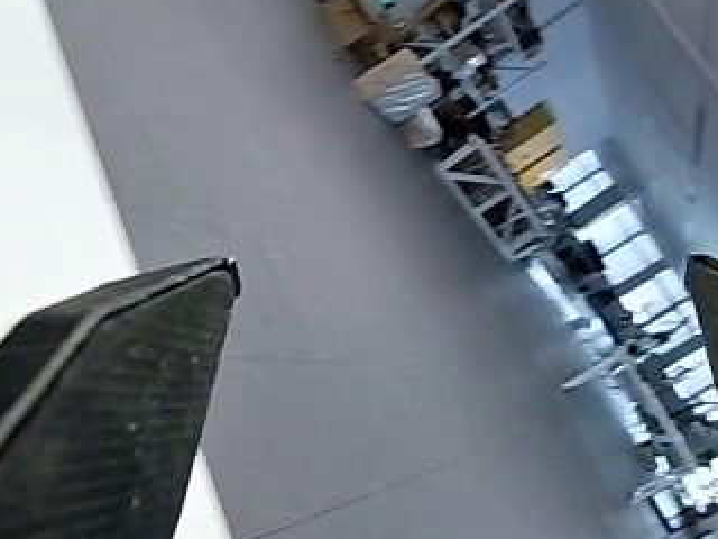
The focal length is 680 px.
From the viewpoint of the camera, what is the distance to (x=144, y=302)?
80 mm

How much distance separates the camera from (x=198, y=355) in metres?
0.10

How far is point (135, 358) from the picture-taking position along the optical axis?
7.9 centimetres

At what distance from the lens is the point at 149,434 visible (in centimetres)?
8.3

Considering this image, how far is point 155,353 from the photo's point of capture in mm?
83

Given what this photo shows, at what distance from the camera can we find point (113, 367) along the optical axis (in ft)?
0.24

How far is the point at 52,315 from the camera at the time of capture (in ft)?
0.24

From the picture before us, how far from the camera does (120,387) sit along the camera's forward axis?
76 millimetres

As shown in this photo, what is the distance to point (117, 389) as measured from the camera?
7.5 cm
